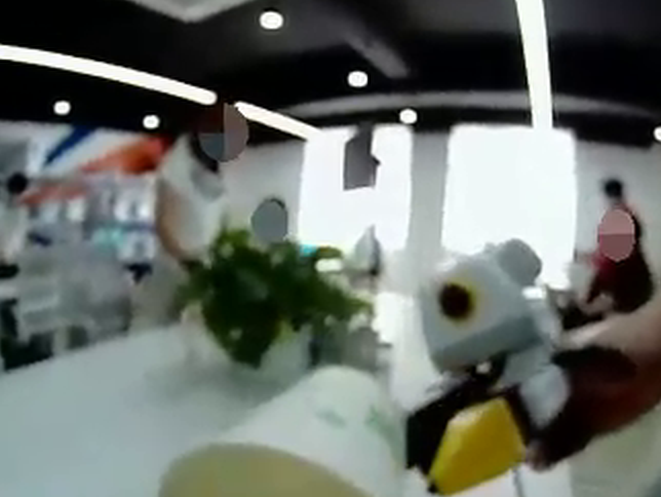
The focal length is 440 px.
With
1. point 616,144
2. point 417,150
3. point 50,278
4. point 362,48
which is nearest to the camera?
point 50,278

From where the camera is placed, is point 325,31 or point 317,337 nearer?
point 317,337

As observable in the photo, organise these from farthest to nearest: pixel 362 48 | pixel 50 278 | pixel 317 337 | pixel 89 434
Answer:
pixel 362 48, pixel 50 278, pixel 317 337, pixel 89 434

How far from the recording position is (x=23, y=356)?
2.255 meters

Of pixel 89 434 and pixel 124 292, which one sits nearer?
pixel 89 434

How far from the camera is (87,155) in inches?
193.25

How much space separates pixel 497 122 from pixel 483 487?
530.5 cm

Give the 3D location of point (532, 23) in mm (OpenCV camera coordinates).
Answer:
(1186, -1499, 2310)

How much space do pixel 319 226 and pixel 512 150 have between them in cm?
270.2

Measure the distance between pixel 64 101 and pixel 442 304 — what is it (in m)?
5.693

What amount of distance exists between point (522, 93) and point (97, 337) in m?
4.261

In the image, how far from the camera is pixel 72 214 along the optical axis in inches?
175.91

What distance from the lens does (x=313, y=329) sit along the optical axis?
856 millimetres

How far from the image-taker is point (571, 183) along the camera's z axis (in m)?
4.592

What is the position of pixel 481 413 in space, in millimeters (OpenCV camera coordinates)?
(56, 61, 149)

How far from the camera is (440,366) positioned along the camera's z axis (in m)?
0.258

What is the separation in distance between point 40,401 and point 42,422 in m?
0.110

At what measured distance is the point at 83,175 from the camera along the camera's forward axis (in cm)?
460.8

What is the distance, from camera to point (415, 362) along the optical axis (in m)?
0.995

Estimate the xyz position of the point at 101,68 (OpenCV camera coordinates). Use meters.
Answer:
(-2.030, -1.657, 3.249)

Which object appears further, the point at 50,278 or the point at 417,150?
the point at 417,150

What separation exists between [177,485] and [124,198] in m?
5.563

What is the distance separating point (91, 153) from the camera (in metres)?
4.943
